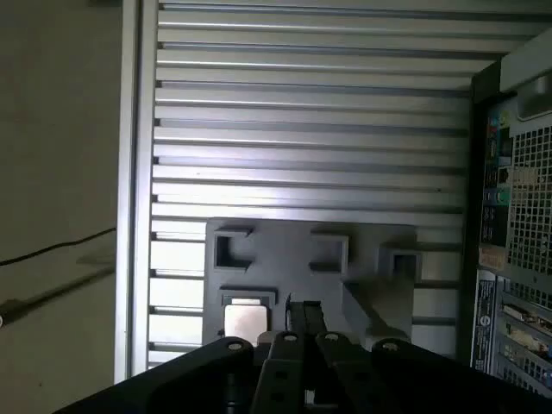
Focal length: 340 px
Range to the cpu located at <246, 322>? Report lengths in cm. Somewhere near 34 centimeters.
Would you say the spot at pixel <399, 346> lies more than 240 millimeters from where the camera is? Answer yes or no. No
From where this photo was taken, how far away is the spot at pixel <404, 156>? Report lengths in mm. 352 millimeters from the camera.
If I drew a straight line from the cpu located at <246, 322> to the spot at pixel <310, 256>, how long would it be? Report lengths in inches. That's roughly 4 inches.
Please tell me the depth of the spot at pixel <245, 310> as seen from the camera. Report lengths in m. The spot at pixel <245, 310> sits about 0.34 meters away.
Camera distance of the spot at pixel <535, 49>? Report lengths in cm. 26 centimeters from the camera.
